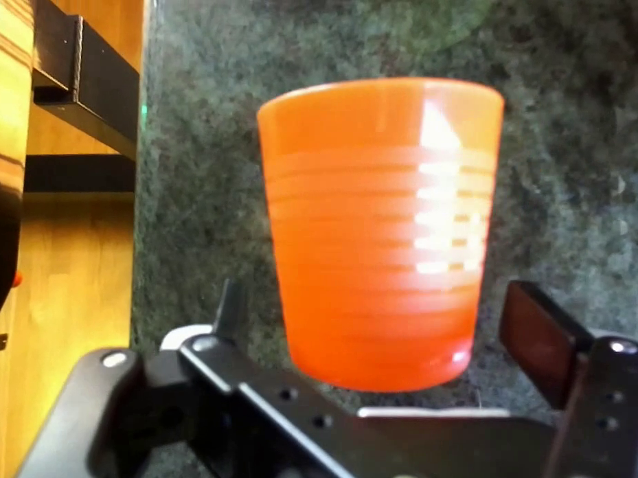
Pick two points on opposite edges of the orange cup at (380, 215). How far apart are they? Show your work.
Real size ≈ 7.9 cm
Edge pixels: (380, 79), (380, 391)
Size in the image = 391 - 79 = 312 px
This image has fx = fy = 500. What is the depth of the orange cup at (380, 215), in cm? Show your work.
Depth = focal length · real size / size in the image = 500 · 7.9 / 312 = 12.7 cm
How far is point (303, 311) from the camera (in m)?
0.142
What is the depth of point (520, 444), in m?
0.088
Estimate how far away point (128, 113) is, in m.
0.681
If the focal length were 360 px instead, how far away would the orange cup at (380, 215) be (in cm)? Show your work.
Depth = focal length · real size / size in the image = 360 · 7.9 / 312 = 9.1 cm
